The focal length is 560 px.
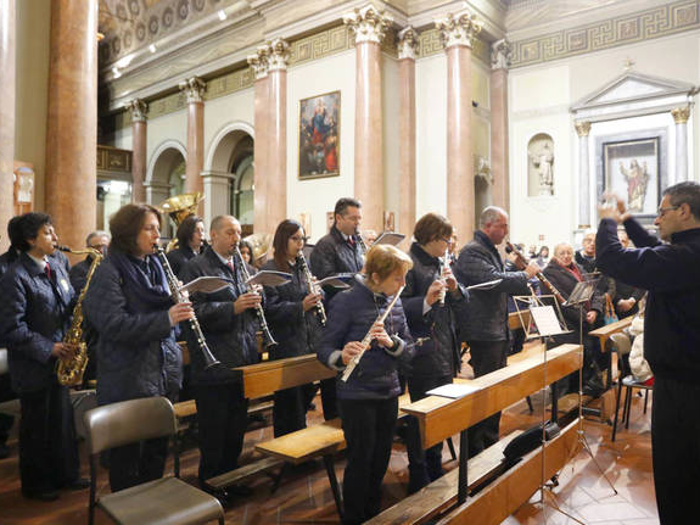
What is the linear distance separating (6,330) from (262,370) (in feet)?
5.12

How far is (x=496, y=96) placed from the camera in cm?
1421

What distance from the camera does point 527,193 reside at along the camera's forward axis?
1420 centimetres

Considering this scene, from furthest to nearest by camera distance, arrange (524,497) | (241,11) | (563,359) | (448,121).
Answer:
(241,11)
(448,121)
(563,359)
(524,497)

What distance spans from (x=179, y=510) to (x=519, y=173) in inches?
527

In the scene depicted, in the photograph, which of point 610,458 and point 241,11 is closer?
point 610,458

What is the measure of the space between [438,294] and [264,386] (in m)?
1.24

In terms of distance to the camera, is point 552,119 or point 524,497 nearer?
point 524,497

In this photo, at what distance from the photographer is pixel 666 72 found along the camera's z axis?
12159 mm

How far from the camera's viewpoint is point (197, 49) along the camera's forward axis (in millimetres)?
16733

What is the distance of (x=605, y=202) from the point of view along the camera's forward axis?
106 inches

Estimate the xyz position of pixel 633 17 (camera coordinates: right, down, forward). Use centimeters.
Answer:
(638, -550, 1249)

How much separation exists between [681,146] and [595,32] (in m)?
3.36

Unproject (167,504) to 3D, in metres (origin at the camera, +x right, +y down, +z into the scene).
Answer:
(-0.79, 1.05, 2.42)

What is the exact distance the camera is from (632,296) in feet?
21.9

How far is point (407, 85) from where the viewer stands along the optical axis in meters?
13.0

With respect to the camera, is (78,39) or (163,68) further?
(163,68)

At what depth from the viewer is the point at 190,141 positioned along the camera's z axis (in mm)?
17221

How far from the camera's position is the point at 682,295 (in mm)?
2583

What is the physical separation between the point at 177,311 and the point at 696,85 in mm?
12794

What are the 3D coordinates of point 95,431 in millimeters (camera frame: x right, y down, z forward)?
(-1167, 776, 2572)

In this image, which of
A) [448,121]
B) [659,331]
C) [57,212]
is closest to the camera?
[659,331]

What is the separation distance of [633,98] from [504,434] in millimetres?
10511
